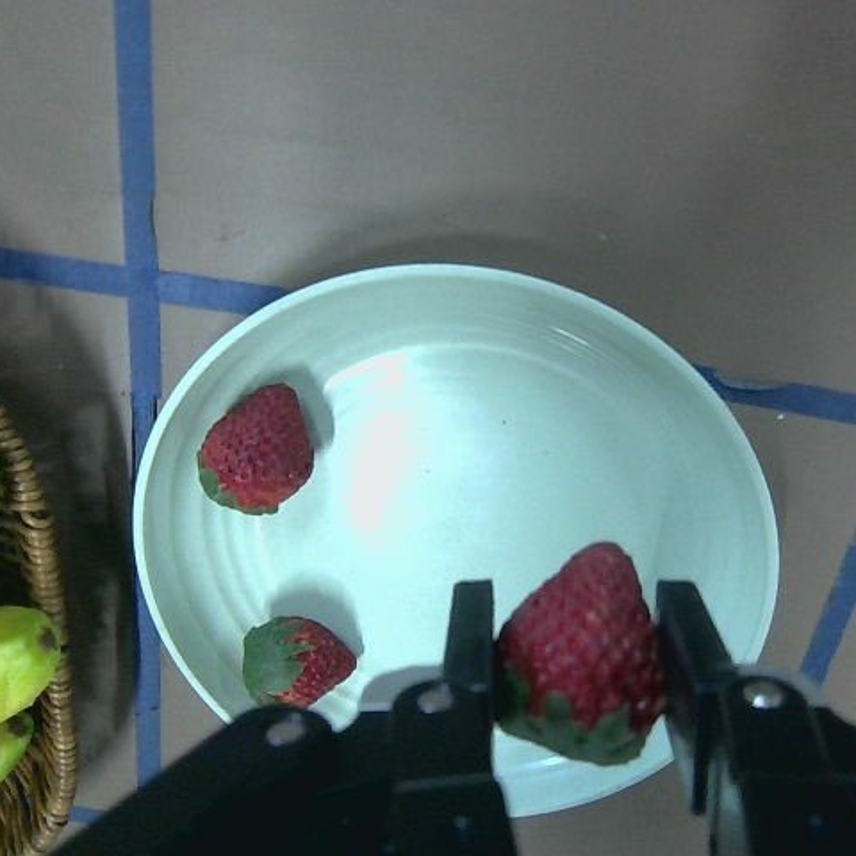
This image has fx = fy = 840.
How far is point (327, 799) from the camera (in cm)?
10.2
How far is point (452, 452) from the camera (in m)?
0.259
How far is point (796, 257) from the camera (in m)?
0.234
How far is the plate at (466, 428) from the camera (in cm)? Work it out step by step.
True span ≈ 18.0 cm
Edge pixels: (134, 534), (742, 435)
Span in the image = √((742 − 134)² + (534 − 435)²) = 616 px
Distance from the camera = focal length × true span ÷ span in the image = 840 × 18.0 ÷ 616 = 24.5 cm
